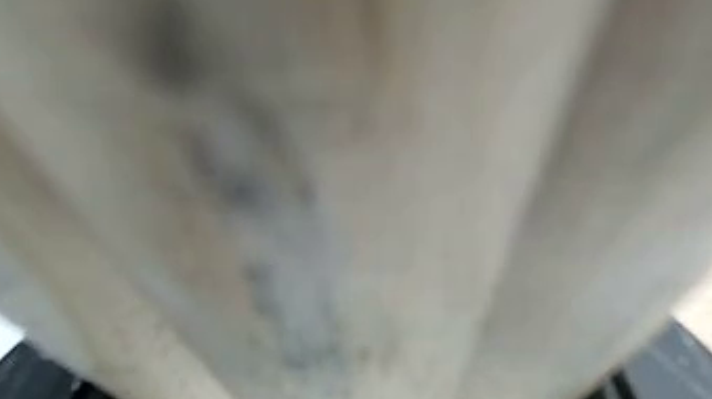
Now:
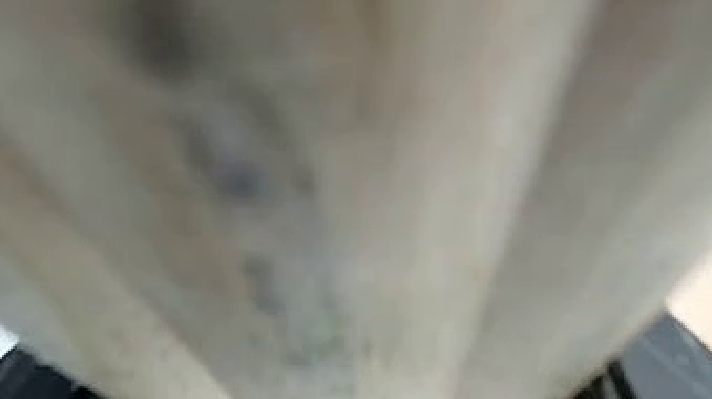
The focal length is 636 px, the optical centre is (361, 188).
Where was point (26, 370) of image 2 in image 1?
on the gripper
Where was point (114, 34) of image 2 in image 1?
moved
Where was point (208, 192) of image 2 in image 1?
moved
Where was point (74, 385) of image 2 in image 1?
on the gripper
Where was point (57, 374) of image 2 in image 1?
on the gripper
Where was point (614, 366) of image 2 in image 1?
on the gripper
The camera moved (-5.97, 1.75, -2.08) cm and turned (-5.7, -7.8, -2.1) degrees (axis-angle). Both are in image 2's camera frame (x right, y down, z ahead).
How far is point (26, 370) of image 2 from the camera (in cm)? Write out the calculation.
Same point in image 1: it moves with the camera, so can't triangulate
Depth by eye ~ 6.6 cm
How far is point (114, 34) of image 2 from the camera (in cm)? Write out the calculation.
Same point in image 1: it moved, so can't triangulate
Depth by eye ~ 3.5 cm
